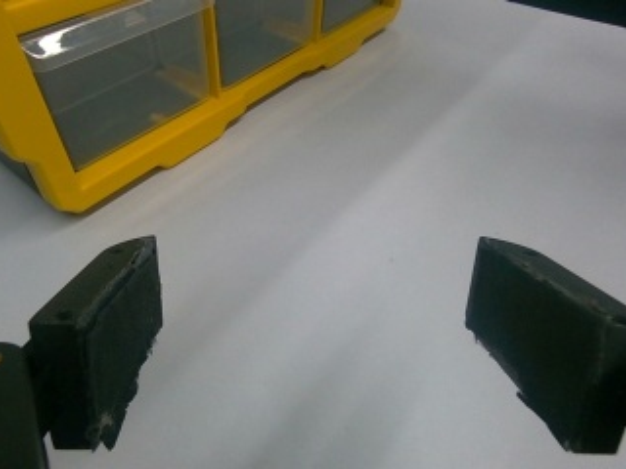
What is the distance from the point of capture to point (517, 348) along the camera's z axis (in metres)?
0.082

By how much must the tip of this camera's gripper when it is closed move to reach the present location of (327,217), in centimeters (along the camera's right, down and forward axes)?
(0.9, -1.8, 15.8)

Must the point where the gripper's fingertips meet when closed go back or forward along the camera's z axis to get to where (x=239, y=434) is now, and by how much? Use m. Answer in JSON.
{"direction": "forward", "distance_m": 0.068}

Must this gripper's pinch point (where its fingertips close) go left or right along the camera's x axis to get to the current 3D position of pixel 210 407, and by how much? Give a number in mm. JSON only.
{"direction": "left", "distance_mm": 47}

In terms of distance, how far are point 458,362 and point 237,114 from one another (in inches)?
8.89

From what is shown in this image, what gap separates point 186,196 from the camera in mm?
272

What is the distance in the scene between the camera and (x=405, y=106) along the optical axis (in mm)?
365

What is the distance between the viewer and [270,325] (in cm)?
21.9

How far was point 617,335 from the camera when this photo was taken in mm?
65

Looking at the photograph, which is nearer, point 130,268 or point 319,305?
point 130,268

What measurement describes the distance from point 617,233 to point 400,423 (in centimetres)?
20.0

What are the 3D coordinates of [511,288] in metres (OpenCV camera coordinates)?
(0.036, 0.010, 0.081)

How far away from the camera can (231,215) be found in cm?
26.5

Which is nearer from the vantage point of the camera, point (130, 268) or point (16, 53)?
point (130, 268)

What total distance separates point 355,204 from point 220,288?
106 millimetres

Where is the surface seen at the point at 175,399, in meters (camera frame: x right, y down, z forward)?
(-0.063, 0.075, 0.188)

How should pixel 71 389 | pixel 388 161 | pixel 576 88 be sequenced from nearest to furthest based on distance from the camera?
1. pixel 71 389
2. pixel 388 161
3. pixel 576 88

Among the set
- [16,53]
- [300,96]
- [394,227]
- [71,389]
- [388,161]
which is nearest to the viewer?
[71,389]

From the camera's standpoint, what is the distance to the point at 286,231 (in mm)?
262

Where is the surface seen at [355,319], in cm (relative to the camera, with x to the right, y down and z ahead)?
(2.1, 4.5, 22.6)

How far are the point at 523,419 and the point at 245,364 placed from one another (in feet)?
0.426

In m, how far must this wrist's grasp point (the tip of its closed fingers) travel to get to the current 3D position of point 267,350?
0.110

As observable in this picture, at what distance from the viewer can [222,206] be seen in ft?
0.887

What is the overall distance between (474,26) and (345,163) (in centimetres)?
29.3

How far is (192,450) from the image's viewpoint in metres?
0.176

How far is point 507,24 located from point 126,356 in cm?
54.9

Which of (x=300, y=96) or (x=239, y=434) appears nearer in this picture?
(x=239, y=434)
